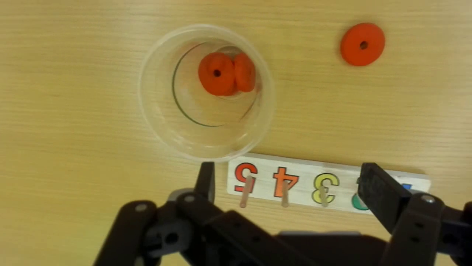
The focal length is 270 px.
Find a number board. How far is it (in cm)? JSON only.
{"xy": [304, 185], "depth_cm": 31.0}
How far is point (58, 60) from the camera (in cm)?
29.9
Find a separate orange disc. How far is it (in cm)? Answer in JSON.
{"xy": [354, 50], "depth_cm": 24.5}
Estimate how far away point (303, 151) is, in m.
0.304
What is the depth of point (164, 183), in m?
0.350
